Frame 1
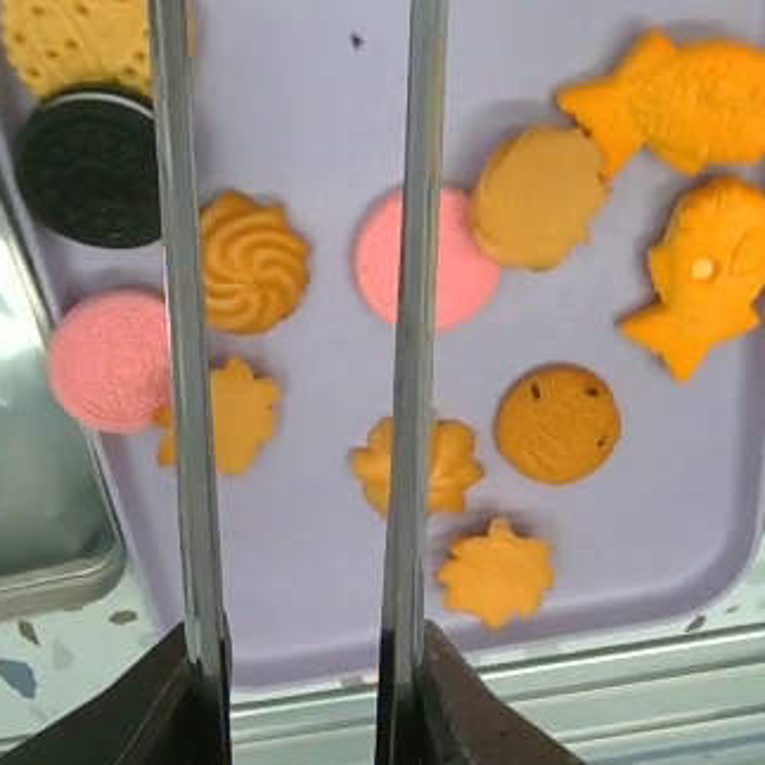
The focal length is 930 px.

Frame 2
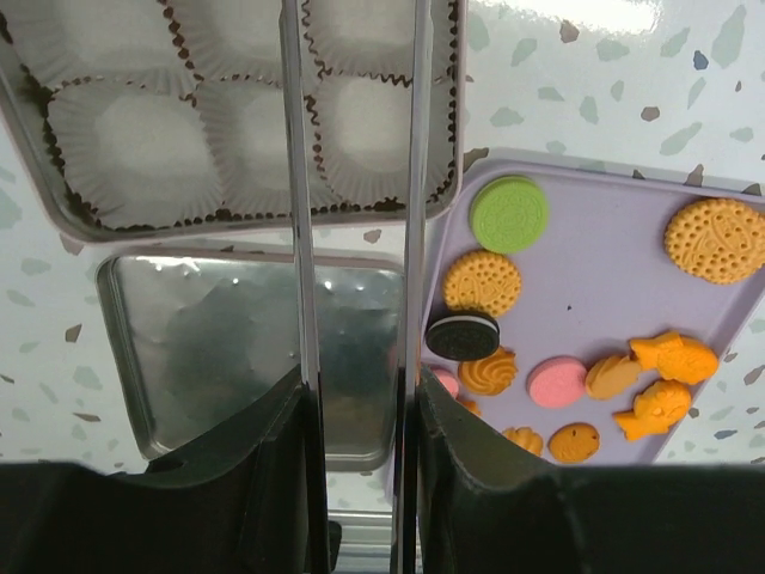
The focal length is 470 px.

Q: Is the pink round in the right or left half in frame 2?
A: Right.
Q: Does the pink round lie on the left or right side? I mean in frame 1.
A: Left.
